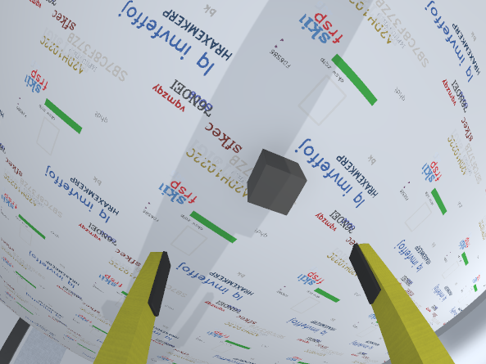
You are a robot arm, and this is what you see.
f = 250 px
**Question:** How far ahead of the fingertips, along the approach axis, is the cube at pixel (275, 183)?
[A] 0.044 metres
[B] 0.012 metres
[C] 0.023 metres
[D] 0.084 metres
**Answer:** [D] 0.084 metres

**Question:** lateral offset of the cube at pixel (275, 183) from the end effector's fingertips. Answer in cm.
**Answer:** Right by 1.8 centimetres

